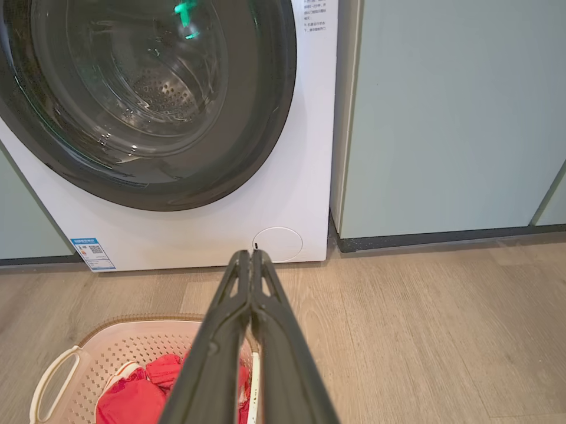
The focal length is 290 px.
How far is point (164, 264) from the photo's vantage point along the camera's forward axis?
69.1 centimetres

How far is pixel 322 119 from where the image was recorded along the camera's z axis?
49.2cm

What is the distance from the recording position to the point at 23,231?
61.9cm

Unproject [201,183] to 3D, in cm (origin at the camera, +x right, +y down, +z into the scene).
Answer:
(-14.8, -5.2, 51.3)

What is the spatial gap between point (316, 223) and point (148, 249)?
397 millimetres

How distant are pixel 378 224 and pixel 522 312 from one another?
1.051 ft

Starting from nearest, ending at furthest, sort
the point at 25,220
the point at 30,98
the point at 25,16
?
the point at 25,16, the point at 30,98, the point at 25,220

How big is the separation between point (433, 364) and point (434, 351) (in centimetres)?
2.6

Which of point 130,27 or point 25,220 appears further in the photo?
point 25,220

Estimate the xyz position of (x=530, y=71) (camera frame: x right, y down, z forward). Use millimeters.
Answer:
(396, -225, 492)

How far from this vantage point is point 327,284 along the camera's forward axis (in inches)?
26.90

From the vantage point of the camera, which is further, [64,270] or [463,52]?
[64,270]

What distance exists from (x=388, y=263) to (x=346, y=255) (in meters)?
0.097

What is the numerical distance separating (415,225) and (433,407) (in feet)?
1.134

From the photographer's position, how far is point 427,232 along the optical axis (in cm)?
68.9

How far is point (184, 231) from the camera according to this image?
62.4 centimetres

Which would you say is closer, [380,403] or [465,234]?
[380,403]

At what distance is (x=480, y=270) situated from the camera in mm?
706

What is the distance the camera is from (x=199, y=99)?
1.519ft

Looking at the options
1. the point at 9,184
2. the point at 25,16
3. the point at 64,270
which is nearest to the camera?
the point at 25,16

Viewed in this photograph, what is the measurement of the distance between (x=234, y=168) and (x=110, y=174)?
0.778ft

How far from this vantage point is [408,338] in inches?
22.77

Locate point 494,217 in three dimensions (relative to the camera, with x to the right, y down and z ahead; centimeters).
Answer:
(45.7, 1.1, 67.5)
